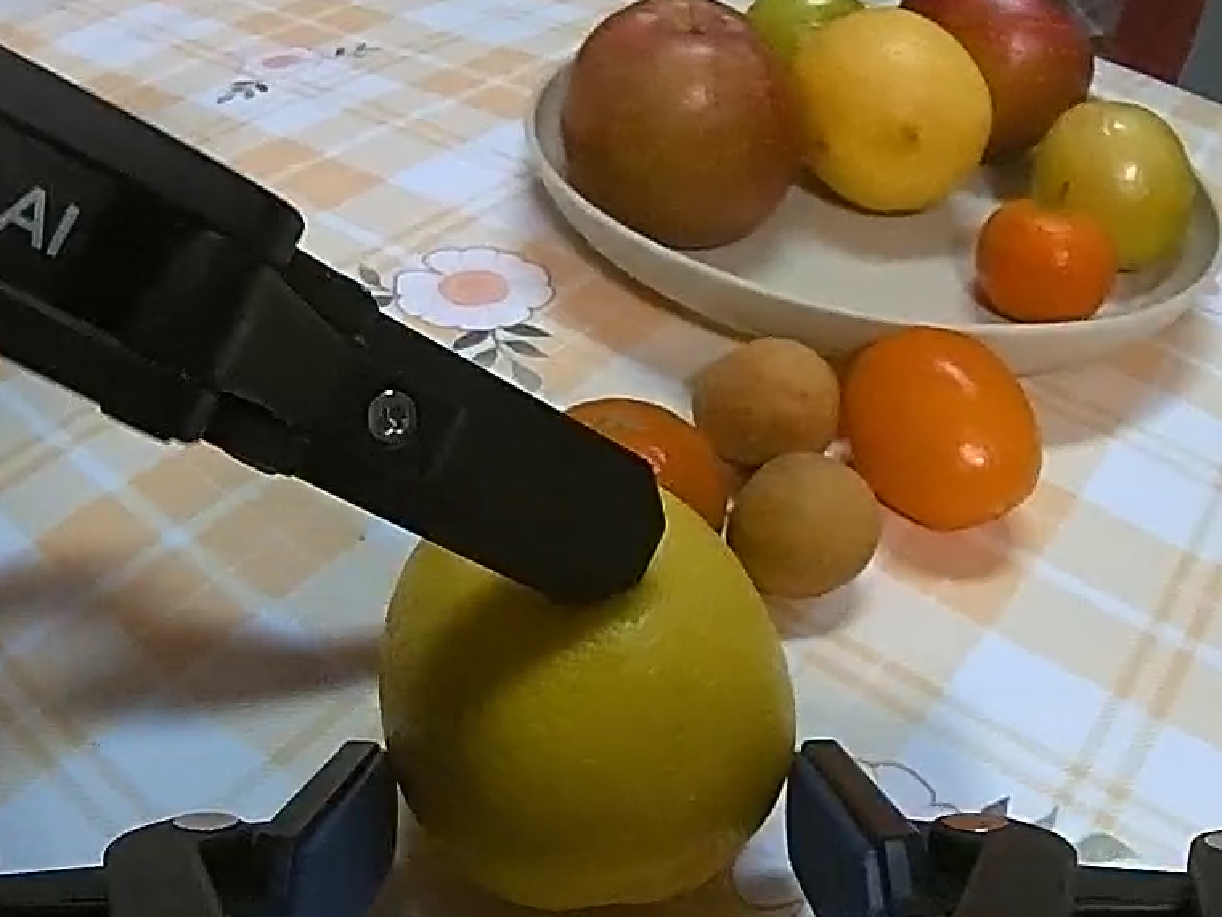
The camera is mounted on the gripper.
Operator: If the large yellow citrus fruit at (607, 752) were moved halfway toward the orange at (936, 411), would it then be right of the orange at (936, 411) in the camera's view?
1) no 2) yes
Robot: 1
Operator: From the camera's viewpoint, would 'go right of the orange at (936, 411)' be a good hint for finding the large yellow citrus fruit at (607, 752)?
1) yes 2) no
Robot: 2
